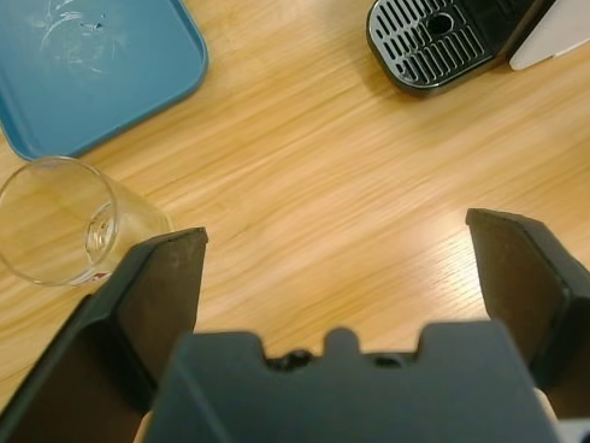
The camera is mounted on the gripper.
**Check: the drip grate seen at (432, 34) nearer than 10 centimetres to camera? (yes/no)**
No.

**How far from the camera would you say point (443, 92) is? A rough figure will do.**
It's roughly 28 centimetres from the lens.

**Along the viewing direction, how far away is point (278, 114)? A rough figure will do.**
It's about 30 centimetres away.

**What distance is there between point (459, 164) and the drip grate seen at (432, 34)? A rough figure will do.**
10 centimetres

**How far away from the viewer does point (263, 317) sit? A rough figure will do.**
27 centimetres or so.

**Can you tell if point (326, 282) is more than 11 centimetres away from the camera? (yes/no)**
Yes.

